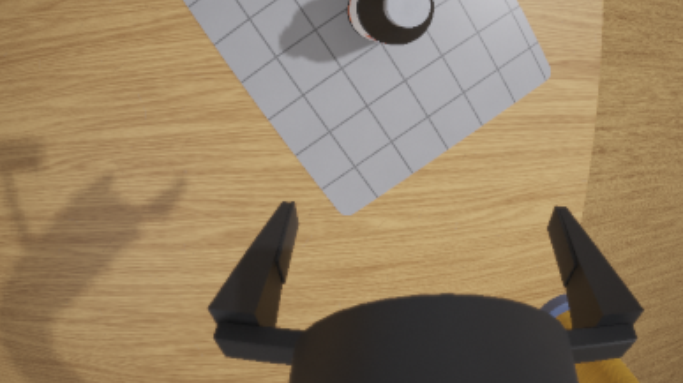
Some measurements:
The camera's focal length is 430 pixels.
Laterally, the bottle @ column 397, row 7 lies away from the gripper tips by 0.4 inches left.
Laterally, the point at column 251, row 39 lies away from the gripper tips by 5.8 inches left.
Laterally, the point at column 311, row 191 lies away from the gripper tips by 3.8 inches left.
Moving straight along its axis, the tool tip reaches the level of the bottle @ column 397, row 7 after 7.2 inches.
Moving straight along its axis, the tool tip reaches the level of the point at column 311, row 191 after 8.8 inches.
